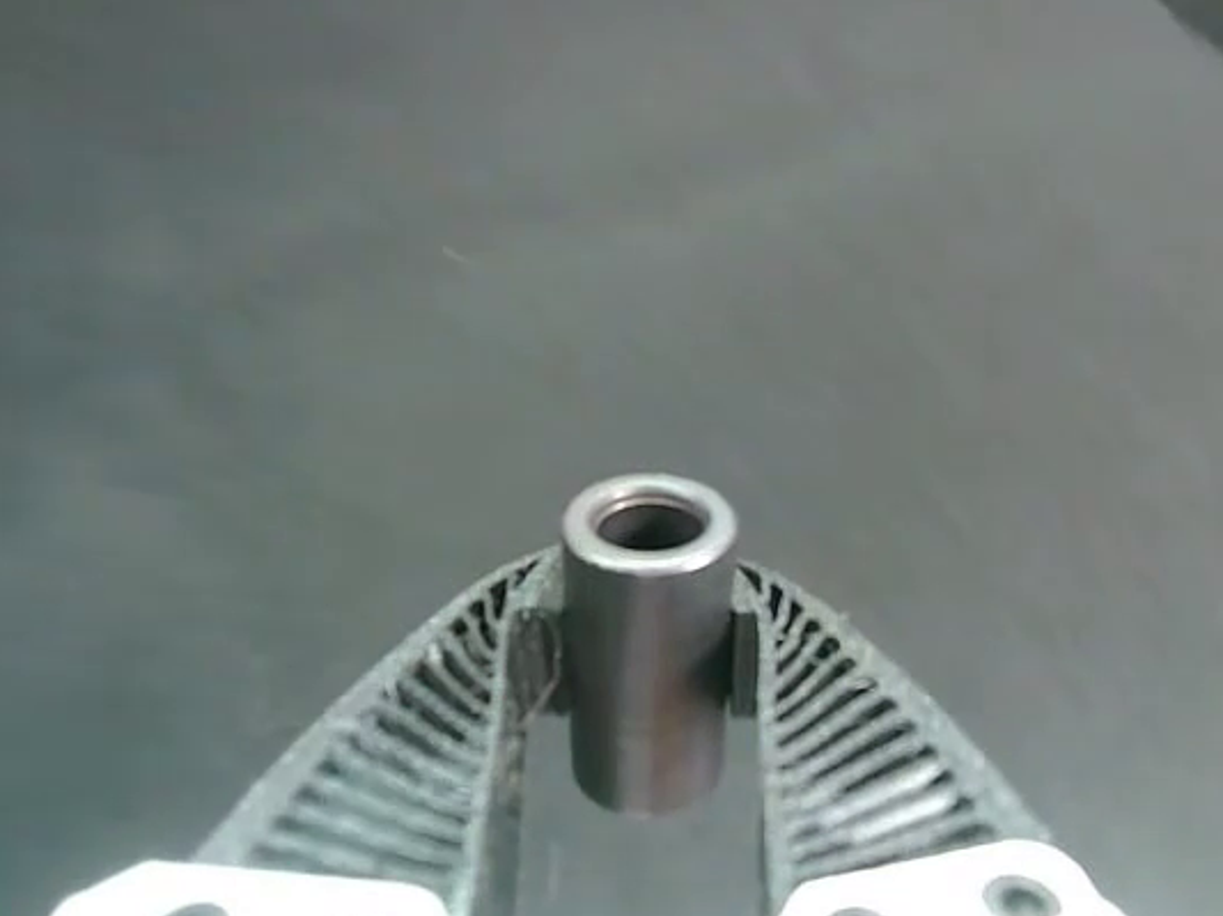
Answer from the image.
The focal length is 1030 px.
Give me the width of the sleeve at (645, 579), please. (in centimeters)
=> 1.9
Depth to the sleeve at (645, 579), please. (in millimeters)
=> 113
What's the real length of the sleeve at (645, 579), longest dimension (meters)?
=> 0.043
